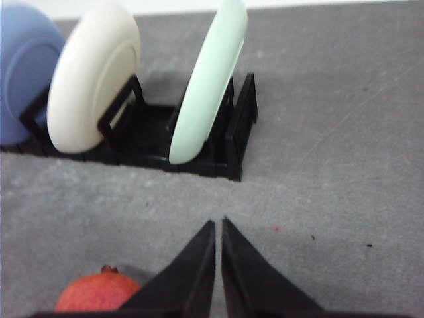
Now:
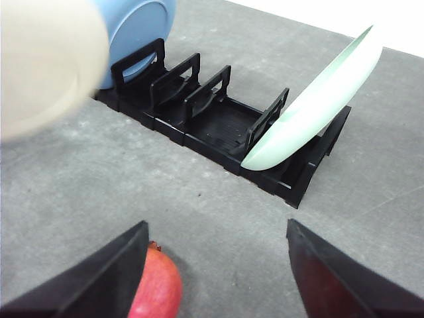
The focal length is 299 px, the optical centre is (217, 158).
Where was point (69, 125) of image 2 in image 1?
[3, 189]
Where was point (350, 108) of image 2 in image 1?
[252, 74]
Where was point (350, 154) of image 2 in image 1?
[275, 114]
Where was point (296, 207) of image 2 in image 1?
[239, 180]
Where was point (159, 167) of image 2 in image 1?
[101, 194]
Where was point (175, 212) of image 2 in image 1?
[127, 229]
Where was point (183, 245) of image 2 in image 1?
[143, 257]
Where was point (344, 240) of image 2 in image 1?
[288, 192]
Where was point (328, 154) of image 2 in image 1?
[255, 122]
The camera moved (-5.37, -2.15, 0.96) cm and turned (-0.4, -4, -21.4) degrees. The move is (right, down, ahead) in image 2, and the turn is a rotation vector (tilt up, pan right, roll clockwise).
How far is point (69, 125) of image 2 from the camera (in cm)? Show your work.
Match in image 1: (3, 189)
Lens distortion: small
Without the rotation = (3, 189) rotated by (0.4, 4, 21.4) degrees = (36, 113)
Disparity in x = 36 - 69 = -33 px
Pixels from centre = 36 - 217 = -181 px
Depth = (focal length * move right - pixels from centre * move ahead) / disparity = (299 * (-5.37) - (-181) * 0.96) / (-33) = (-1605.63 - (-173.76)) / (-33) = -1431.87 / (-33) = 43.4 cm
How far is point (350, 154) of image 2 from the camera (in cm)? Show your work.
Match in image 1: (275, 114)
Lens distortion: small
Without the rotation = (275, 114) rotated by (0.4, 4, 21.4) degrees = (309, 140)
Disparity in x = 309 - 350 = -41 px
Pixels from centre = 309 - 217 = 92 px
Depth = (focal length * move right - pixels from centre * move ahead) / disparity = (299 * (-5.37) - 92 * 0.96) / (-41) = (-1605.63 - 88.32) / (-41) = -1693.95 / (-41) = 41.3 cm
